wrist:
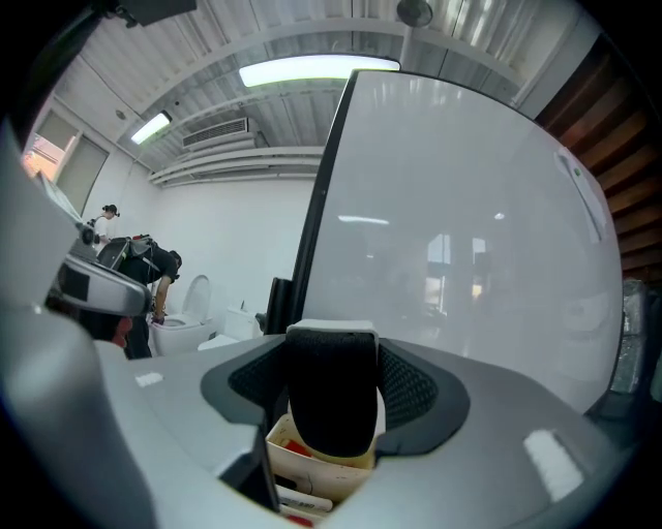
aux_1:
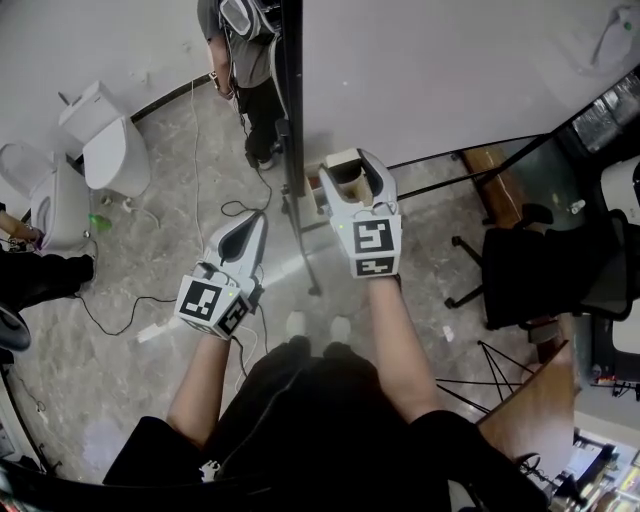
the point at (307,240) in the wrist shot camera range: 0.182 m
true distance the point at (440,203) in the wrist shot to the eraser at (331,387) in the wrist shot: 0.215 m
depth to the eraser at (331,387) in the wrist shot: 0.071 m
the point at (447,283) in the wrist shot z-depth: 0.149 m
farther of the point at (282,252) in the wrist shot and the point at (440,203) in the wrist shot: the point at (282,252) in the wrist shot
